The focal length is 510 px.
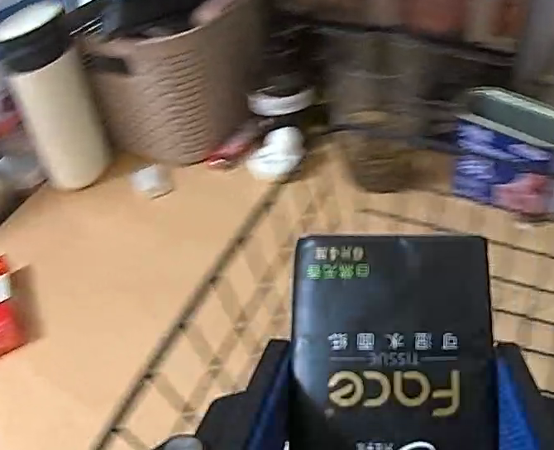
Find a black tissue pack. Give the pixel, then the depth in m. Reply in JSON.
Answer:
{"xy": [392, 365], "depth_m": 0.105}

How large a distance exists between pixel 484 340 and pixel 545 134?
12.97 inches

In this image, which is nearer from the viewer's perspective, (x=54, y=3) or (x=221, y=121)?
(x=54, y=3)

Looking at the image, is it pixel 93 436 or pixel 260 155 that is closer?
pixel 93 436

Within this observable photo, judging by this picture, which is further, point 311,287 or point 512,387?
point 311,287

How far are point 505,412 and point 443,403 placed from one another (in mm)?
14

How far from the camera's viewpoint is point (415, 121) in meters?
0.404

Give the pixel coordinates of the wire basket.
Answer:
[245,254]

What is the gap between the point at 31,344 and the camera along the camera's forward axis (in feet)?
1.201

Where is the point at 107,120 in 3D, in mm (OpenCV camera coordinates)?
(-180, -105, 500)

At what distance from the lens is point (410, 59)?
38.9cm

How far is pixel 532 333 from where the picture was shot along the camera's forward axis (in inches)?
12.58

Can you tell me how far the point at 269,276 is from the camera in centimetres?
38.8

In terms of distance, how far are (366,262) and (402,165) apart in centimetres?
32.8

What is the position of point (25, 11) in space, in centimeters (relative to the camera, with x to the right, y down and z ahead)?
(-23.9, -18.8, 39.4)

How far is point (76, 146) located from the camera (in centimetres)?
46.4

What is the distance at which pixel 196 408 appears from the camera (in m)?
0.318

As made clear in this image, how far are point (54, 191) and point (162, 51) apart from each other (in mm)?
201

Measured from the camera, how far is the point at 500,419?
95 mm
